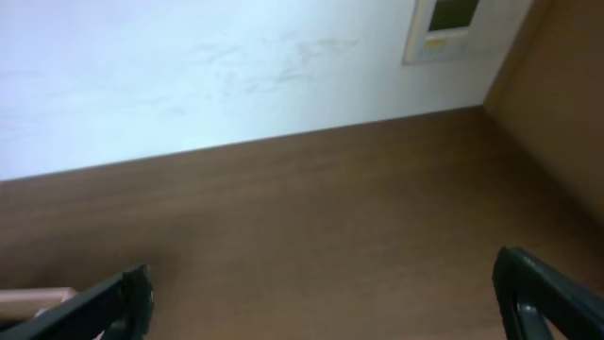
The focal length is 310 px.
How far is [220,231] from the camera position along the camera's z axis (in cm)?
48.8

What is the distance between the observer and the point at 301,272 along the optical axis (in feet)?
1.441

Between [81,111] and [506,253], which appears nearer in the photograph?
[506,253]

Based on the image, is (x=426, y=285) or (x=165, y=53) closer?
(x=426, y=285)

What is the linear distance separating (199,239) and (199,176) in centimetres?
13.5

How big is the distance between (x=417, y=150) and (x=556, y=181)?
241 millimetres

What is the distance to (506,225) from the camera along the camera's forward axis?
482 millimetres

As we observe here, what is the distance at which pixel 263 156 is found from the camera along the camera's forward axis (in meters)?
0.599

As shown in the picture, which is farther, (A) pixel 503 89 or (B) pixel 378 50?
(A) pixel 503 89

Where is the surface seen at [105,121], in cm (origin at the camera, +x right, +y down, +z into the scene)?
(-33.6, -8.2, 52.6)

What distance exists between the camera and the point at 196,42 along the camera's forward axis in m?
0.464

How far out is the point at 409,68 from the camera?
1.908ft

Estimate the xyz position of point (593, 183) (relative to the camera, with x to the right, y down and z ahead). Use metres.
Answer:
(0.483, 0.025, 0.499)

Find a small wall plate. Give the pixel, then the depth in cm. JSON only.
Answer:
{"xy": [444, 24], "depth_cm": 51.6}

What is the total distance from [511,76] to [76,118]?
81.3 centimetres

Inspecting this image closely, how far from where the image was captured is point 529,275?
0.243 ft

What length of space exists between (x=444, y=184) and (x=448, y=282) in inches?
7.18

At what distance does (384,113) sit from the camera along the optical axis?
0.652m
